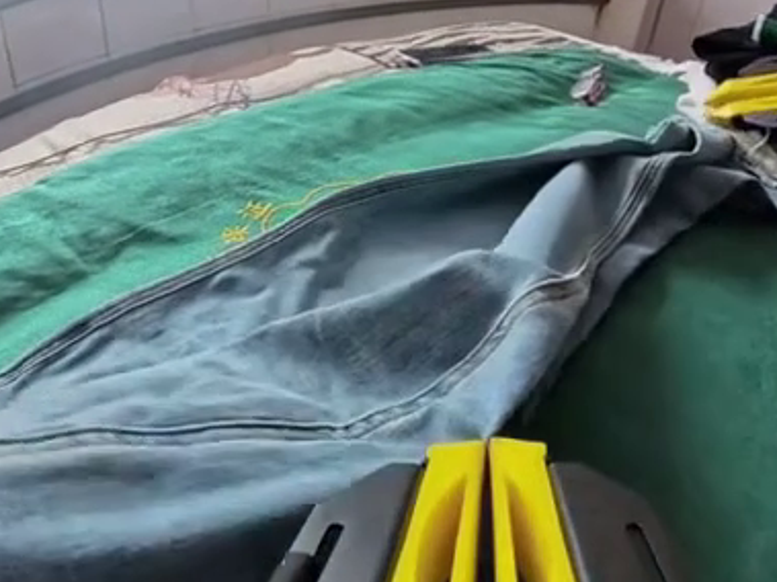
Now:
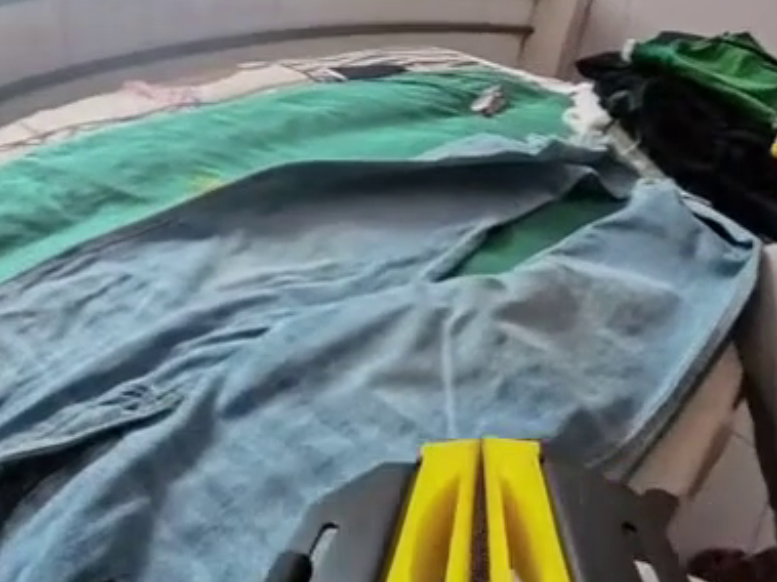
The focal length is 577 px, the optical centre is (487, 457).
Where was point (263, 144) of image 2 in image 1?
[327, 153]
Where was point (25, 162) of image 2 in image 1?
[35, 193]
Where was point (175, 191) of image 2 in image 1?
[217, 225]
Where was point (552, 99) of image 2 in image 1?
[659, 81]
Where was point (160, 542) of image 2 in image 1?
out of view
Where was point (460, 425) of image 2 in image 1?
out of view
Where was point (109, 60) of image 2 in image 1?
[154, 52]
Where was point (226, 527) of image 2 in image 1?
out of view
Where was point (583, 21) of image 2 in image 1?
out of view
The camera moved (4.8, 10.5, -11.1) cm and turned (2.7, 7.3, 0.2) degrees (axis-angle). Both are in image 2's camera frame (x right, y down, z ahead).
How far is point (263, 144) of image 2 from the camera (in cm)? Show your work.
In image 1: (327, 153)
Lens distortion: too large to triangulate
Depth by eye: about 62.2 cm
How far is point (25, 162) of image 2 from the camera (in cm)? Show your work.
In image 1: (35, 193)
Lens distortion: too large to triangulate
Depth by eye: about 47.8 cm
